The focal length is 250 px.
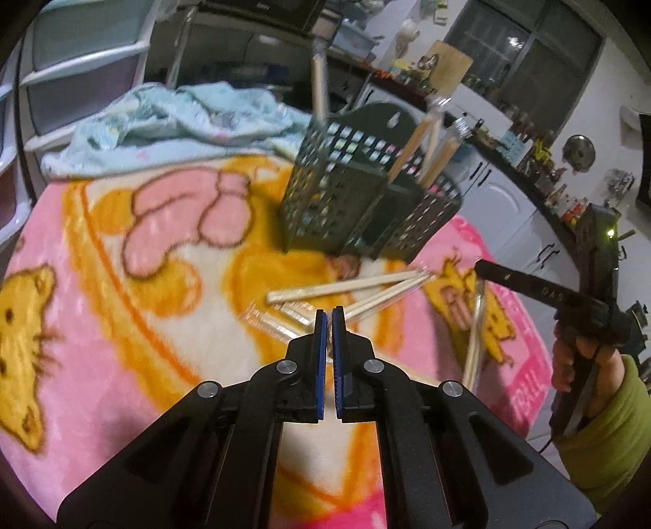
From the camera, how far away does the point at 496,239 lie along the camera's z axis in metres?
1.288

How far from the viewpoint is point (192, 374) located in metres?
0.140

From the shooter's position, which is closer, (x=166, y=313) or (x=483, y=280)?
(x=166, y=313)

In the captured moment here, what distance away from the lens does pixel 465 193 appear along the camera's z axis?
1273mm

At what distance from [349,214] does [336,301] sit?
82 millimetres

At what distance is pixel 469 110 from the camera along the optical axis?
4.600ft

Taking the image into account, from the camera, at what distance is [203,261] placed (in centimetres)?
20.0

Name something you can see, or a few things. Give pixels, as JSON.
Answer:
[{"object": "chopstick packet", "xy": [474, 338]}]

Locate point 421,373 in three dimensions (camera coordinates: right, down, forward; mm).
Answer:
(94, 112, 214)

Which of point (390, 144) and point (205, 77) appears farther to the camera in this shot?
point (205, 77)

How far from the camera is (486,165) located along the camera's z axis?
112.6cm

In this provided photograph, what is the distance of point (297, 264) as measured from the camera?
0.242 m

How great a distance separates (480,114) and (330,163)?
1923mm

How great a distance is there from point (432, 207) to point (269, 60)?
126.5cm

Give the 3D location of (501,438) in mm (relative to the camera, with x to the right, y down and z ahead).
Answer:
(47, 48, 41)

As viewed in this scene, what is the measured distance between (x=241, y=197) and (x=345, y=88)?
1410 mm

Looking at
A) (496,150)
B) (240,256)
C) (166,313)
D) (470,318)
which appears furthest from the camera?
(496,150)

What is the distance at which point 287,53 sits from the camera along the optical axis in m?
1.019
